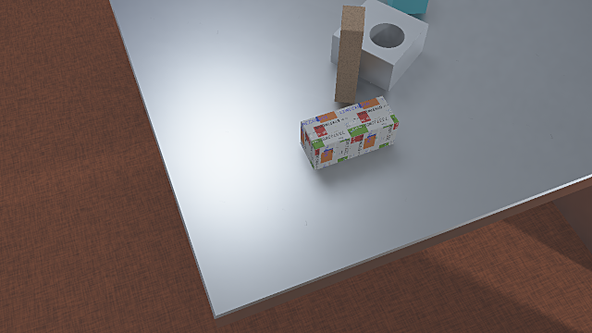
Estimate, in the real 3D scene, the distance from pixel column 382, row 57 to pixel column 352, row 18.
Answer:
0.081 m
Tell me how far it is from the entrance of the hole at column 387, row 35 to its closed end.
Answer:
0.029 m
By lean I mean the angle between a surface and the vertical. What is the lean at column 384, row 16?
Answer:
90 degrees
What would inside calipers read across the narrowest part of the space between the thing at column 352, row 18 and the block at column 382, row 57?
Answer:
0.007 m
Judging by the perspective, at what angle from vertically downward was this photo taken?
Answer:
34 degrees
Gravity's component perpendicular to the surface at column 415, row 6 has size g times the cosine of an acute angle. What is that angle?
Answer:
90 degrees
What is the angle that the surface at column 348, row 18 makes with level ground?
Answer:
0 degrees
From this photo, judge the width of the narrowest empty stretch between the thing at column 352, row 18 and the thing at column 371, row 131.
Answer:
0.031 m
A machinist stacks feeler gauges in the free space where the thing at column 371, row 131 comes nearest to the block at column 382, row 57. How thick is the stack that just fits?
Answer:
0.044 m
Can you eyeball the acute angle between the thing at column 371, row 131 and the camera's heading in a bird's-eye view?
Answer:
68 degrees
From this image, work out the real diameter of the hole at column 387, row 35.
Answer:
0.042 m
